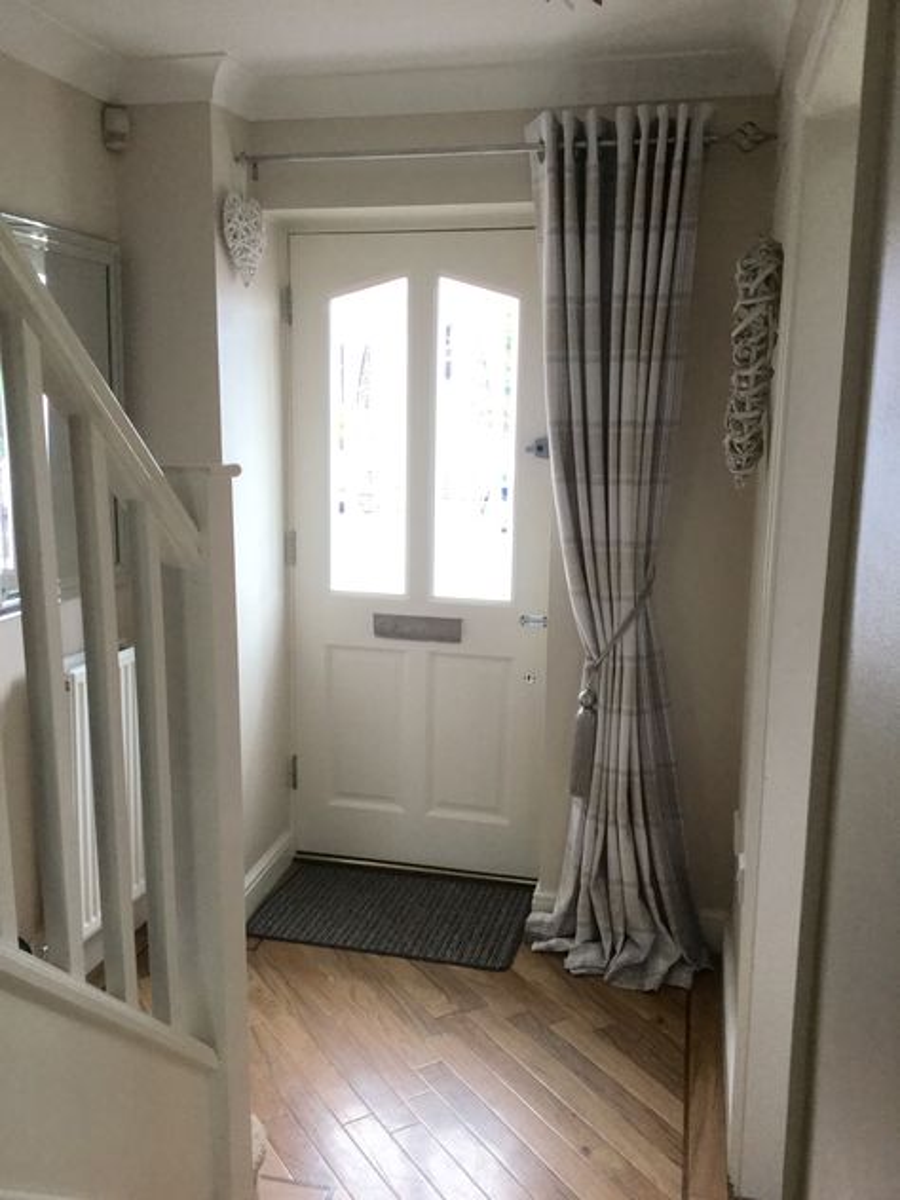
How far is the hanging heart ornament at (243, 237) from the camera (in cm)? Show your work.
Edges: (243, 192), (243, 283)
Physical span: about 25.8 cm
Apparent span = 283 - 192 = 91 px
Focal length: about 1050 px
Depth = focal length * physical span / apparent span = 1050 * 25.8 / 91 = 297.7 cm
